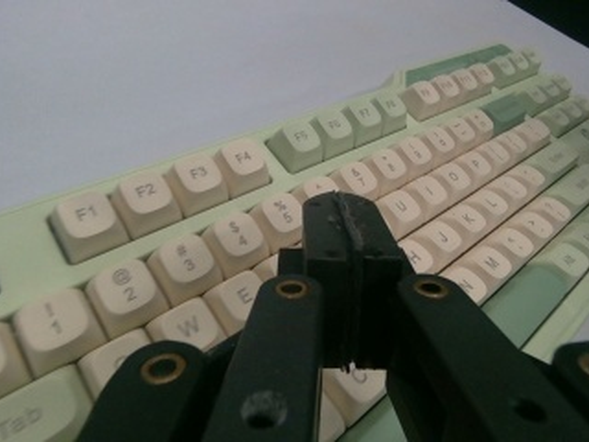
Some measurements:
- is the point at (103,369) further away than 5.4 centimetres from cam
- Yes.
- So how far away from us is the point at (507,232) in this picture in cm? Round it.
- 17 centimetres.
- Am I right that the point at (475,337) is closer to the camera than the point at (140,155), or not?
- Yes.
